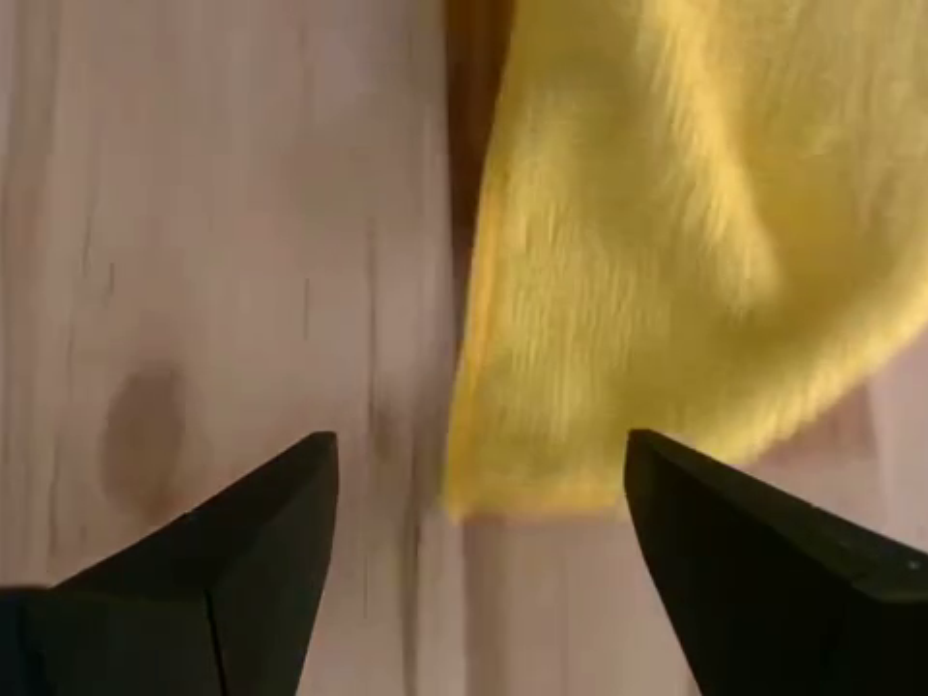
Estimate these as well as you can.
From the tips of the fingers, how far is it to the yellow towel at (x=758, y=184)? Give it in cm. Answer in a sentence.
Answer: From the fingertips, the distance to the yellow towel at (x=758, y=184) comes to 8.1 cm.
